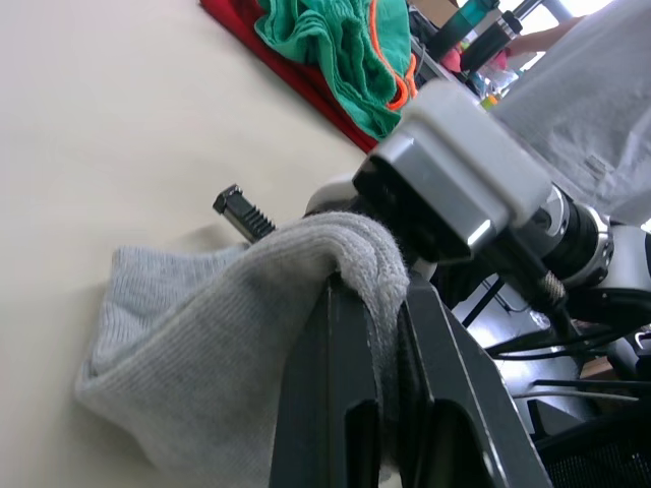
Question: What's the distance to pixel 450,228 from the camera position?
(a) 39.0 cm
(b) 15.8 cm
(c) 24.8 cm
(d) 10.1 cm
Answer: (d) 10.1 cm

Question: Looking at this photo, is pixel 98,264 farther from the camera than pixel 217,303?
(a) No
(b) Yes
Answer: (b) Yes

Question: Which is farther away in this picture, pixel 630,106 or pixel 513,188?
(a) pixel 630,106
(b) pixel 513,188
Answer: (a) pixel 630,106

